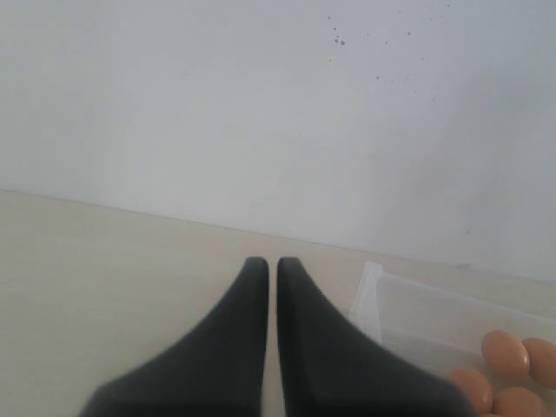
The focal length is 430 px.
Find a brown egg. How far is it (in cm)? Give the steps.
Pixel: (505, 352)
Edges: (486, 334), (528, 376)
Size in pixels = sqrt((528 - 486)^2 + (376 - 334)^2) = 59 px
True size: about 5.8 cm
Depth = focal length * true size / size in pixels = 430 * 5.8 / 59 = 42.3 cm
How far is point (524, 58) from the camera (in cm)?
50.3
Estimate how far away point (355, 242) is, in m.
0.627
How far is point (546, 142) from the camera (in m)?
0.539
